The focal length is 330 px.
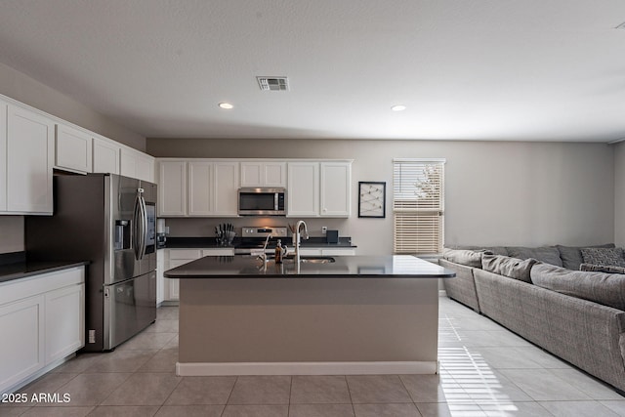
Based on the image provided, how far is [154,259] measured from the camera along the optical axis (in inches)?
162

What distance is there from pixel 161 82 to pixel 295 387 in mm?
3018

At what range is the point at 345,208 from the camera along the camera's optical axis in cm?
522

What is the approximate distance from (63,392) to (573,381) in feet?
13.1

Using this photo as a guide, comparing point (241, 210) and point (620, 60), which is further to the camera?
point (241, 210)

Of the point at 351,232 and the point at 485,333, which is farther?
the point at 351,232

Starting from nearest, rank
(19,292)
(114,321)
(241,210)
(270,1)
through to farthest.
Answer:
(270,1), (19,292), (114,321), (241,210)

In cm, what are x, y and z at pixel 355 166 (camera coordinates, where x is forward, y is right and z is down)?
(559, 74, -71)

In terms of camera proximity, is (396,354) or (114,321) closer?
(396,354)

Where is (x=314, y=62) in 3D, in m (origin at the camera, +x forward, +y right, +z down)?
(2.79, 0.02, -1.24)

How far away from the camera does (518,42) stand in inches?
97.1

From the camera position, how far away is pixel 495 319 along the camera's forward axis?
4020 mm

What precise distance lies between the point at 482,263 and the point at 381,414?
283cm

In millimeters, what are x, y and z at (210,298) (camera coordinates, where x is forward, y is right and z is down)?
(2760, -857, 754)

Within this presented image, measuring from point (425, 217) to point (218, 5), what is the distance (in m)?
4.57

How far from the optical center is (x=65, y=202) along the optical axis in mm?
3186

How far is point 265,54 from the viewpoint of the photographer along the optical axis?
2.66m

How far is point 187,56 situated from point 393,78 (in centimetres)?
183

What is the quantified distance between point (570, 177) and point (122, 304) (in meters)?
6.97

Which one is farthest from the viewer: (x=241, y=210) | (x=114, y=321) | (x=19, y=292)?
(x=241, y=210)

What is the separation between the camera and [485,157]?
18.6ft

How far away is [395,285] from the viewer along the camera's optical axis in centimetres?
281

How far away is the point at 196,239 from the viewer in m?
5.46
